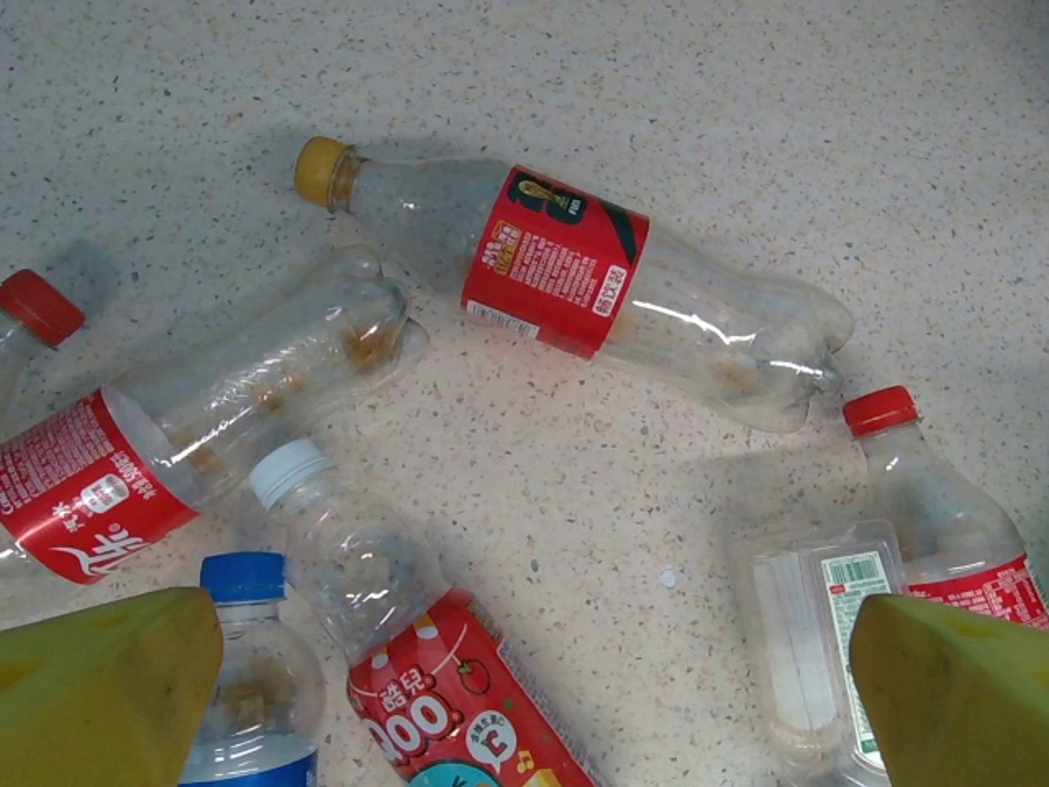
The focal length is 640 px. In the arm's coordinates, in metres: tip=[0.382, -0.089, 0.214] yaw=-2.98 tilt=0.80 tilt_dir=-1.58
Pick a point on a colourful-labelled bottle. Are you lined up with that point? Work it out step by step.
Colourful-labelled bottle: pixel (438, 689)
Spot straight below the gripper: (465, 609)
Gap right in the picture ≈ -0.009 m
Gap up in the picture ≈ -0.026 m
Picture right, in the arm's axes = (cos(yaw), sin(yaw)) = (cos(-2.98), sin(-2.98)) = (-0.987, -0.161)
Picture up, in the arm's axes = (-sin(yaw), cos(yaw)) = (0.161, -0.987)
Move = gap right * picture right + gap up * picture up = -0.009 * (-0.987, -0.161) + (-0.026) * (0.161, -0.987) = (0.005, 0.027) m
New position = tip + move = (0.382, -0.089) + (0.005, 0.027) = (0.387, -0.062) m
Distance to move = sqrt(0.005^2 + 0.027^2) = 0.027 m
Lined up (within 0.02 m)? 0.027 >= 0.02, so no
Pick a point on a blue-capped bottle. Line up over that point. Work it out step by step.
Blue-capped bottle: pixel (256, 738)
Spot straight below the gripper: (465, 609)
Gap right in the picture ≈ -0.069 m
Gap up in the picture ≈ -0.042 m
Picture right, in the arm's axes = (cos(yaw), sin(yaw)) = (cos(-2.98), sin(-2.98)) = (-0.987, -0.161)
Picture up, in the arm's axes = (-sin(yaw), cos(yaw)) = (0.161, -0.987)
Move = gap right * picture right + gap up * picture up = -0.069 * (-0.987, -0.161) + (-0.042) * (0.161, -0.987) = (0.061, 0.053) m
New position = tip + move = (0.382, -0.089) + (0.061, 0.053) = (0.443, -0.036) m
Distance to move = sqrt(0.061^2 + 0.053^2) = 0.081 m
Lined up before moving (within 0.02 m)? 0.081 >= 0.02, so no
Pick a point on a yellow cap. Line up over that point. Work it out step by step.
Yellow cap: pixel (318, 156)
Spot straight below the gripper: (465, 609)
Gap right in the picture ≈ -0.072 m
Gap up in the picture ≈ 0.187 m
Picture right, in the arm's axes = (cos(yaw), sin(yaw)) = (cos(-2.98), sin(-2.98)) = (-0.987, -0.161)
Picture up, in the arm's axes = (-sin(yaw), cos(yaw)) = (0.161, -0.987)
Move = gap right * picture right + gap up * picture up = -0.072 * (-0.987, -0.161) + 0.187 * (0.161, -0.987) = (0.101, -0.173) m
New position = tip + move = (0.382, -0.089) + (0.101, -0.173) = (0.483, -0.262) m
Distance to move = sqrt(0.101^2 + (-0.173)^2) = 0.200 m
Lined up before moving (within 0.02 m)? 0.200 >= 0.02, so no
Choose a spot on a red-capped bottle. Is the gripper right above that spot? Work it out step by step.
Red-capped bottle: pixel (962, 548)
Spot straight below the gripper: (465, 609)
Gap right in the picture ≈ 0.205 m
Gap up in the picture ≈ 0.025 m
Picture right, in the arm's axes = (cos(yaw), sin(yaw)) = (cos(-2.98), sin(-2.98)) = (-0.987, -0.161)
Picture up, in the arm's axes = (-sin(yaw), cos(yaw)) = (0.161, -0.987)
Move = gap right * picture right + gap up * picture up = 0.205 * (-0.987, -0.161) + 0.025 * (0.161, -0.987) = (-0.198, -0.058) m
New position = tip + move = (0.382, -0.089) + (-0.198, -0.058) = (0.184, -0.147) m
Distance to move = sqrt((-0.198)^2 + (-0.058)^2) = 0.206 m
Lined up (within 0.02 m)? 0.206 >= 0.02, so no
